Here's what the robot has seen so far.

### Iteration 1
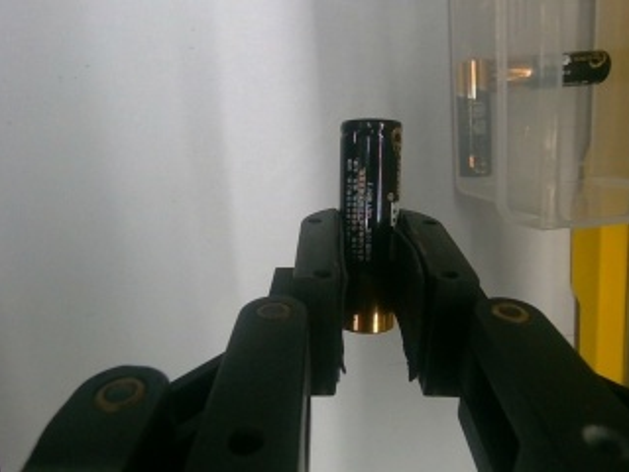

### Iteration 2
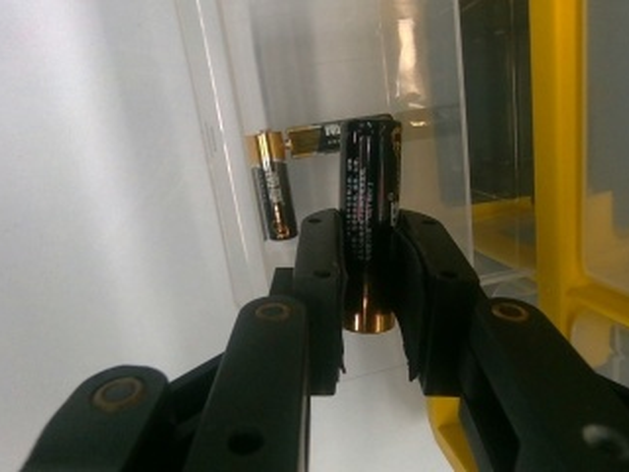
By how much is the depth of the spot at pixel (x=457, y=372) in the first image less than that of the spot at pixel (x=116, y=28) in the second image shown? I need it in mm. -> 122
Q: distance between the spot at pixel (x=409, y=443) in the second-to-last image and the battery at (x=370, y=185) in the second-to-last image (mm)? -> 208
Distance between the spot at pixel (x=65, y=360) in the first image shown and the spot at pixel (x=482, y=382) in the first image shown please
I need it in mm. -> 220
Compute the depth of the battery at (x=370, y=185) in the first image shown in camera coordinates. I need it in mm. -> 98
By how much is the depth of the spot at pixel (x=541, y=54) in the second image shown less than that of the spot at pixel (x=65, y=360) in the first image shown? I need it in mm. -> 104
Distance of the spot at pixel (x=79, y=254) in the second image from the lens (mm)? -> 221
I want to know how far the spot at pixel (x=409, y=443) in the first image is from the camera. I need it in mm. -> 250
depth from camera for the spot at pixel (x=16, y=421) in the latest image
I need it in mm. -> 235
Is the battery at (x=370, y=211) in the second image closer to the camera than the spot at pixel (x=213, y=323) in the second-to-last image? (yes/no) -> Yes
